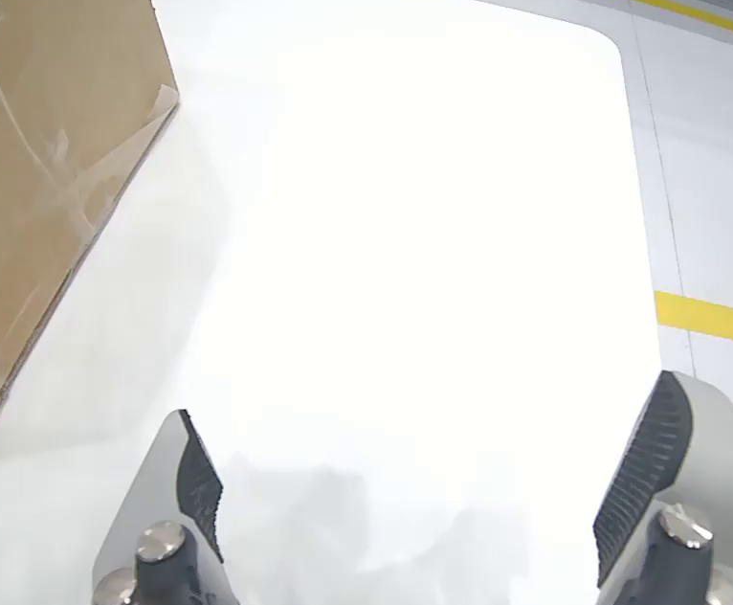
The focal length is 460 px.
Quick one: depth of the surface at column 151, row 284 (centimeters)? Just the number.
23.8
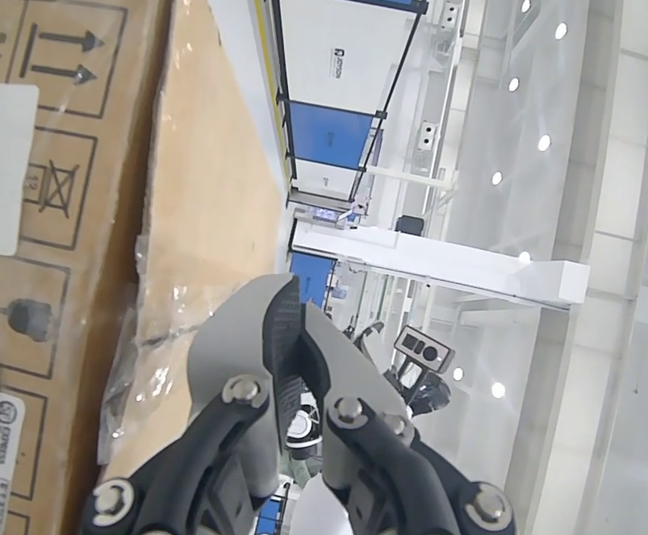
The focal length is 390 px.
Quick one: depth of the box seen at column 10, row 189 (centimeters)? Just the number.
10.1
